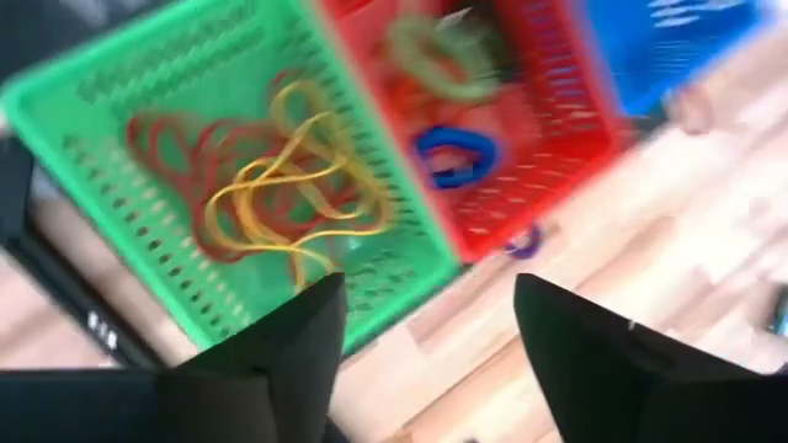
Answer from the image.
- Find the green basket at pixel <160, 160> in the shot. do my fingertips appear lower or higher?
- Lower
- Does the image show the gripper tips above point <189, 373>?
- Yes
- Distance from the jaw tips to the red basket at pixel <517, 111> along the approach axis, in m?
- 0.160 m
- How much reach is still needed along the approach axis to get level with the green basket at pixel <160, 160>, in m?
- 0.094 m
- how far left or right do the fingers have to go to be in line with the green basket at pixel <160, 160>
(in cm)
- Left: 12.5 cm
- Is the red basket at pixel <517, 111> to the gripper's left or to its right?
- Right
